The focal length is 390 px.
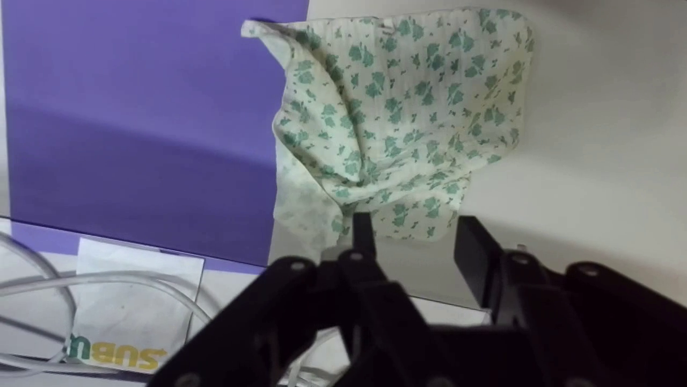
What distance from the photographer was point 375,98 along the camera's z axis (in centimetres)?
41.2

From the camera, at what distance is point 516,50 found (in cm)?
41.8

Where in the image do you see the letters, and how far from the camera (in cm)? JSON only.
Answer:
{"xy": [115, 351], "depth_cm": 45.1}

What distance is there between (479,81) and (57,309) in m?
0.524

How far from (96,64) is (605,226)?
23.92 inches

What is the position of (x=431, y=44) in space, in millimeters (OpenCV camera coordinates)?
(87, -154, 402)

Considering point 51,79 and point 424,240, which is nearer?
point 51,79

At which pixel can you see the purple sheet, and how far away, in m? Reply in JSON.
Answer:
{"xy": [134, 80], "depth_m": 0.380}

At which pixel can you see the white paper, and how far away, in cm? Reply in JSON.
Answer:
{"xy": [134, 301], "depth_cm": 43.8}

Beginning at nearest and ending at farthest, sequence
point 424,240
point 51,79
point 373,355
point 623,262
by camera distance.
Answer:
point 373,355 → point 51,79 → point 424,240 → point 623,262

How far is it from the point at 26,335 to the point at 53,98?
267mm

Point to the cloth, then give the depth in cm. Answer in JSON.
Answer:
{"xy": [413, 107], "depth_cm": 41.9}

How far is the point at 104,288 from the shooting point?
43.0 cm

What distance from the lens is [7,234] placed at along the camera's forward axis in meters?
0.406

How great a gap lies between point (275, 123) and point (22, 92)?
23.5 centimetres

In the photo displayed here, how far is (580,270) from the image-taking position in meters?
0.119

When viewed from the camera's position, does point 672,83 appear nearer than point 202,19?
No

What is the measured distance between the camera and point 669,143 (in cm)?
48.2

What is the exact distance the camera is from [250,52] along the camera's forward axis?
0.385 metres

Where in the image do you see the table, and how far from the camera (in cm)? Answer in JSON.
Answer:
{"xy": [601, 160], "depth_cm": 47.7}

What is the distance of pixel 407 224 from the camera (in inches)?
18.32

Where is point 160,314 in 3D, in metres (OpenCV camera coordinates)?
(-0.210, 0.135, 0.448)
